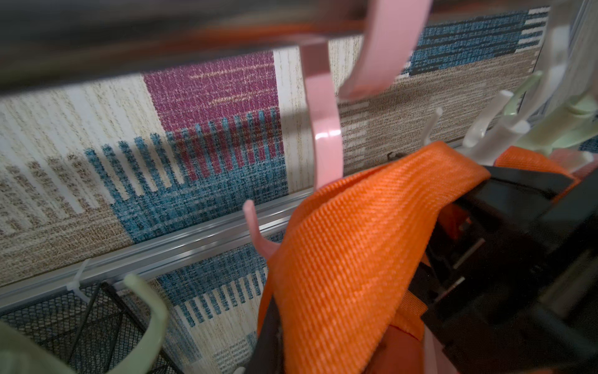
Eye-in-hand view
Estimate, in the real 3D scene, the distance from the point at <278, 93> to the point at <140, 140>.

6.1 inches

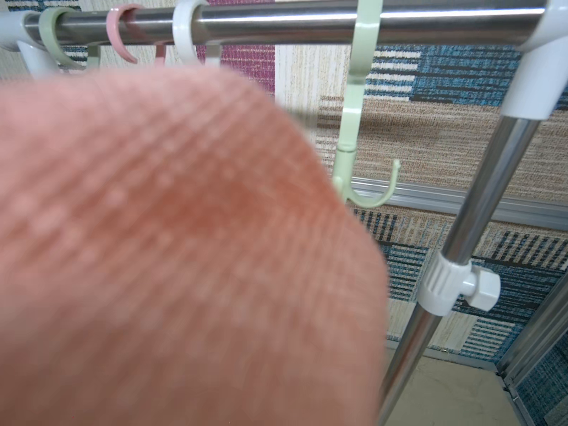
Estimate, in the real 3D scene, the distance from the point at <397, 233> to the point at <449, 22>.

16.2 inches

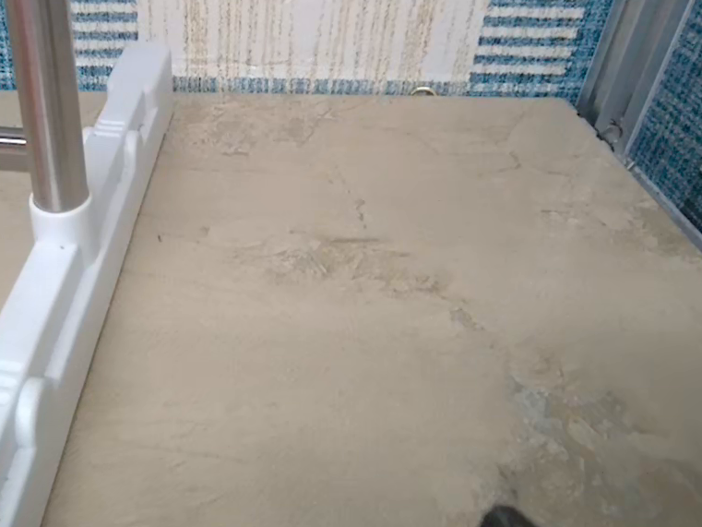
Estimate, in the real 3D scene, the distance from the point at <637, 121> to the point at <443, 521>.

14.8 inches

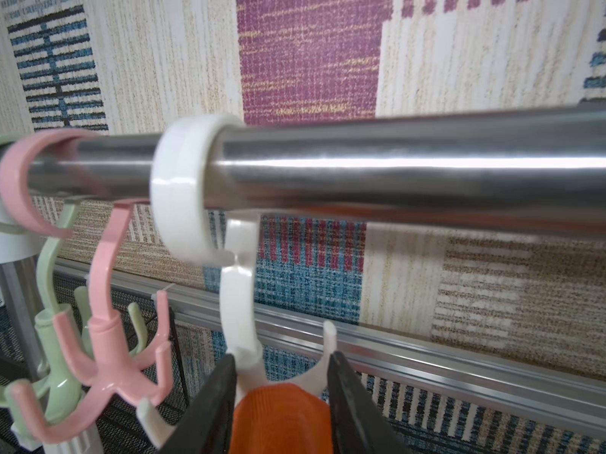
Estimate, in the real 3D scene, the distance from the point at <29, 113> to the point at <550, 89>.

24.0 inches

